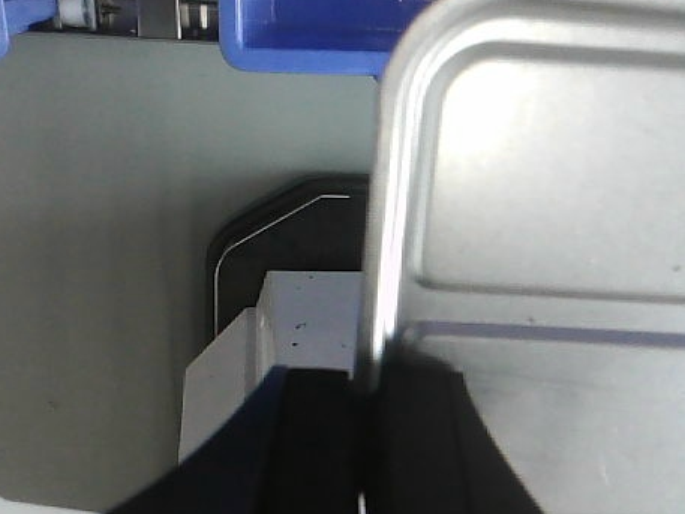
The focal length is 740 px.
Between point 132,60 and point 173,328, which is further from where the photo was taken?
point 173,328

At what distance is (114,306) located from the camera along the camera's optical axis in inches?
39.86

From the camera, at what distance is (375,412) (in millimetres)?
108

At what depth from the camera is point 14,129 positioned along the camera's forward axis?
3.064ft

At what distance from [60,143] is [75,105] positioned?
0.050 m

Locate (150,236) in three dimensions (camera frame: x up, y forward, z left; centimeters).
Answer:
(2.7, 96.6, 24.8)

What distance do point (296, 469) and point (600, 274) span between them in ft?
0.215

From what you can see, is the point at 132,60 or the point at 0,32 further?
the point at 132,60

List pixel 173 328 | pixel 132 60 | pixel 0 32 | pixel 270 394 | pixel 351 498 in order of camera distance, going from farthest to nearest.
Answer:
pixel 173 328 > pixel 132 60 > pixel 0 32 > pixel 270 394 > pixel 351 498

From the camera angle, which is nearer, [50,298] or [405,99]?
[405,99]

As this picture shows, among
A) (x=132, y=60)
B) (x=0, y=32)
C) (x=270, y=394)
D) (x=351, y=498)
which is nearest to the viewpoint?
(x=351, y=498)

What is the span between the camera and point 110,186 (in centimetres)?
93.3

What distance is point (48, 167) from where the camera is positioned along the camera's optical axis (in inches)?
36.51

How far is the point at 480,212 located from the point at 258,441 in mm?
53

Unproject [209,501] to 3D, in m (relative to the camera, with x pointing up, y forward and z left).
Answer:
(-0.026, 0.080, 0.014)

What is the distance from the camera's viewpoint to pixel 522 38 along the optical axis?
0.381 ft

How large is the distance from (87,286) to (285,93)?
1.191 ft

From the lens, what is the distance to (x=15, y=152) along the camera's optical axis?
36.61 inches

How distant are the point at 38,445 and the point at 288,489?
4.170 feet

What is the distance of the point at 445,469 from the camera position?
0.295 ft

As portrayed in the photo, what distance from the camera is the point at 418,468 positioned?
0.090m

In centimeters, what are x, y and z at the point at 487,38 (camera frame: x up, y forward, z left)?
(3.4, 11.6, -2.3)

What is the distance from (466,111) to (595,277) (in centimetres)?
3.7
